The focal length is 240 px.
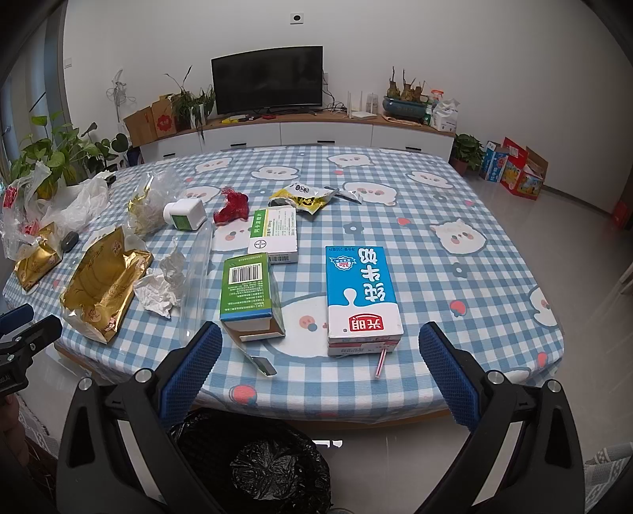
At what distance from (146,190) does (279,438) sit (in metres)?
0.514

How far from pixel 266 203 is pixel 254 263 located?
0.194 meters

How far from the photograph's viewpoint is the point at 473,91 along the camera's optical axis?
4.034 feet

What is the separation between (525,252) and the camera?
40.71 inches

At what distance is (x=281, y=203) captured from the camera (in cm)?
38.5

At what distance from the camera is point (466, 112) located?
53.70 inches

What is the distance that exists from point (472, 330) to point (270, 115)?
5.221 ft

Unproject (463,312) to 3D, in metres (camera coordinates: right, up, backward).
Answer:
(0.165, -0.065, -0.248)

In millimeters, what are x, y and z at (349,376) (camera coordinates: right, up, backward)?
(25, -108, -203)

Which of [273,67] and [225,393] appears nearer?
[225,393]

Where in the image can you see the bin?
[253, 463]

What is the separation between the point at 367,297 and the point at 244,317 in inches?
4.33

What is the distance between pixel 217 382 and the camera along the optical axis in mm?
192

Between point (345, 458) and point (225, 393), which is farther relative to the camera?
point (345, 458)

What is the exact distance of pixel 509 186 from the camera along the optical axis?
1520 mm

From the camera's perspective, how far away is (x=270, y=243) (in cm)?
29.4

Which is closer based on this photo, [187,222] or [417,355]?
[417,355]

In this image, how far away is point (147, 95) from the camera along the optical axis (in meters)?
1.214
